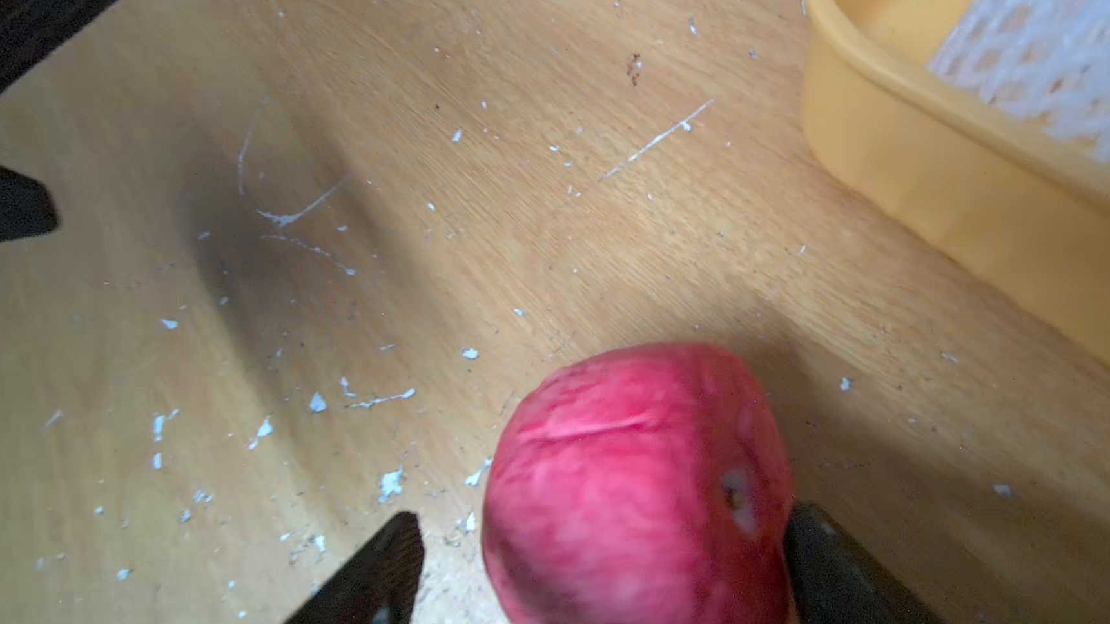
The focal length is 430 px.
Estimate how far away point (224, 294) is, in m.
0.216
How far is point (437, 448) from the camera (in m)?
0.165
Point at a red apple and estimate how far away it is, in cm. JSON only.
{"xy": [639, 505], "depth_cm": 7.8}
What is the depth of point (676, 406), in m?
0.086
